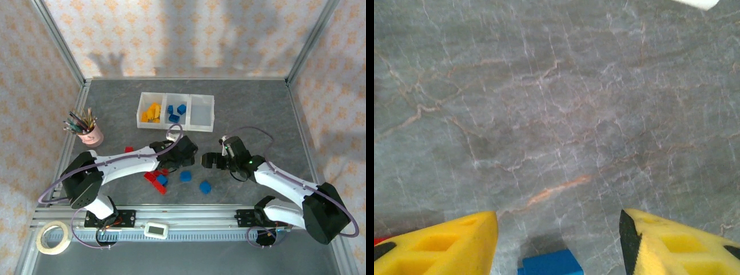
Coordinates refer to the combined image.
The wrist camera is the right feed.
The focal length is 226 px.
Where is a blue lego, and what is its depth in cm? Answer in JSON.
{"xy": [548, 265], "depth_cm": 16.0}
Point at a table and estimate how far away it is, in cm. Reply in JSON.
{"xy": [557, 114], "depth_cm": 18.0}
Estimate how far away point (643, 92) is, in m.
0.200
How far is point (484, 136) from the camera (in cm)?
16.6
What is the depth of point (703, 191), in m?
0.216
